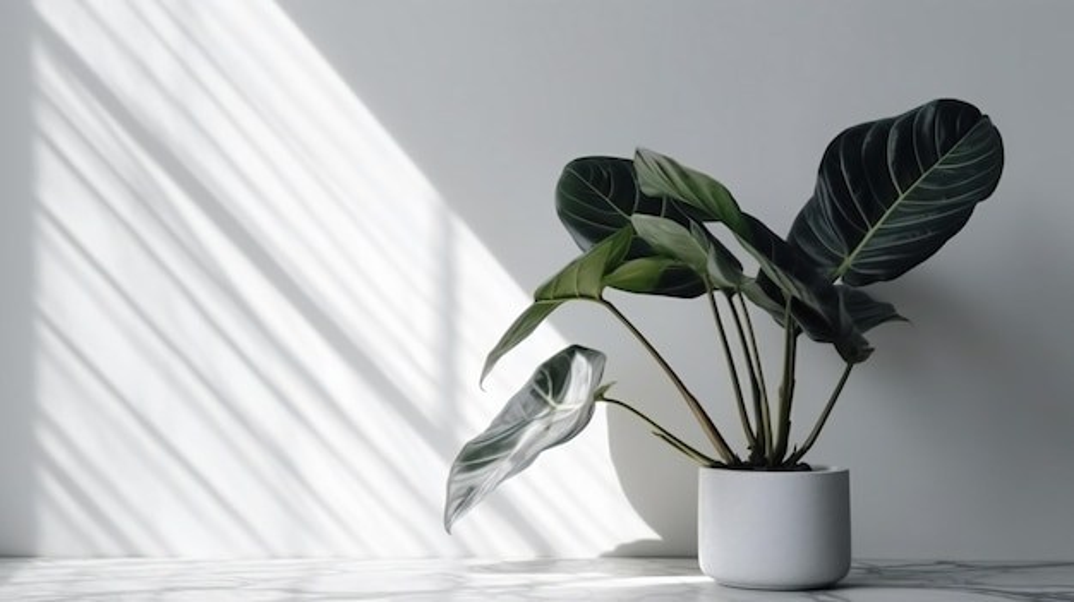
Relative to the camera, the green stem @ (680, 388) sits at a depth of 1.7 m.
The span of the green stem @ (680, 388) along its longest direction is 0.2 m.
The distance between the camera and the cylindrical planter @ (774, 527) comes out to 1.6 m.
